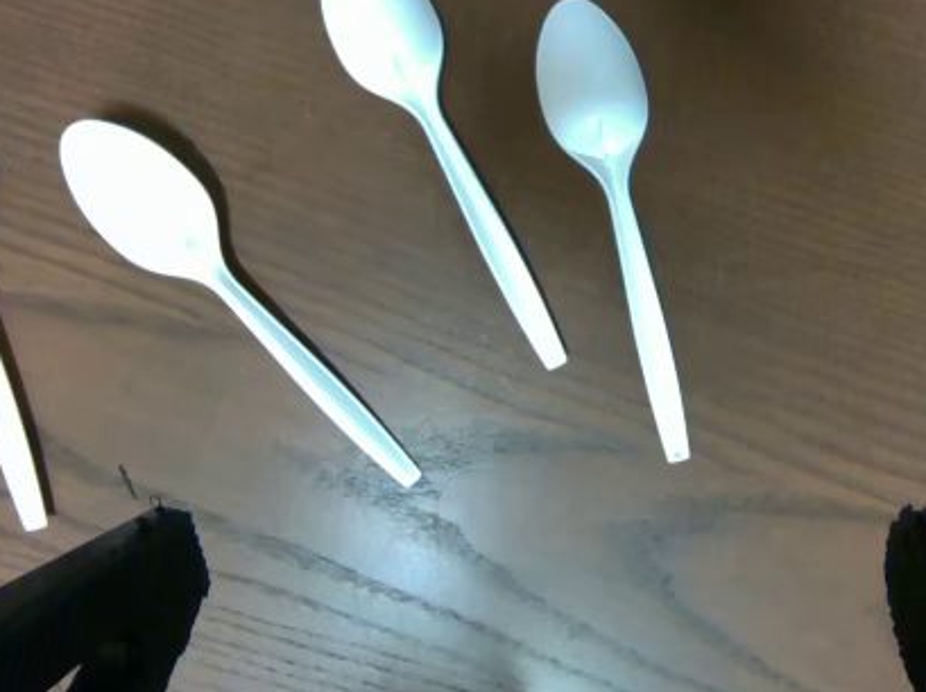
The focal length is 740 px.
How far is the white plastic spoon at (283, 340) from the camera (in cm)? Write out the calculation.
True size ≈ 17.5 cm
Endpoints: (69, 127), (418, 475)
Size in the image = √((418 - 69)² + (475 - 127)²) = 493 px
Depth = focal length × true size / size in the image = 740 × 17.5 / 493 = 26.3 cm
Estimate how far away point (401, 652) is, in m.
0.269
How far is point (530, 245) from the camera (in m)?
0.263
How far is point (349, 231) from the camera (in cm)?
26.3
